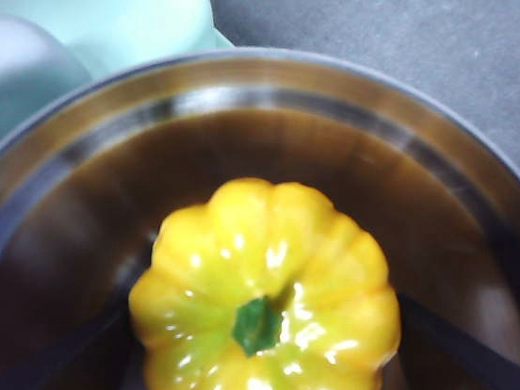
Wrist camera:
Operator: Which way should you move, and how far in each direction, so you point directly at the steamer in cm? Leave out the unit. Count right and down as positive.
Robot: [-5.3, -3.1]
Operator: To reach the pumpkin, how far do I go left or right, up or down, forward or back in cm? Leave out the unit. Count right and down and forward as positive.
Robot: [-0.1, -1.7, -2.2]
